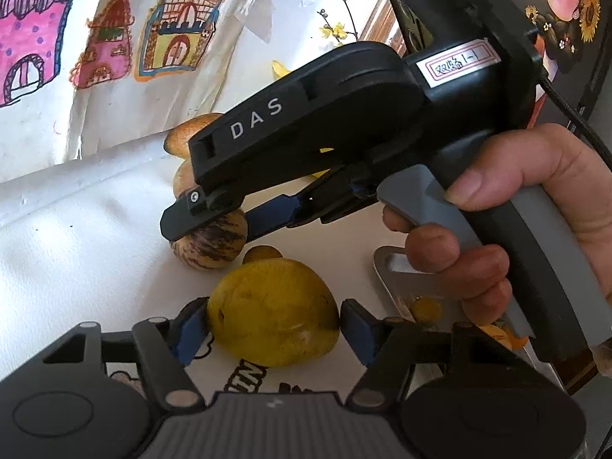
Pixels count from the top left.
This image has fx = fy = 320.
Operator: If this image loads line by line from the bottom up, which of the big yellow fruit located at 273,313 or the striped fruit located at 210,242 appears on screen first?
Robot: the big yellow fruit
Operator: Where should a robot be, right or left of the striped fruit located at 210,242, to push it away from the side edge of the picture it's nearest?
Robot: left
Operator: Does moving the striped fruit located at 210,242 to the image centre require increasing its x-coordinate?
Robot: yes
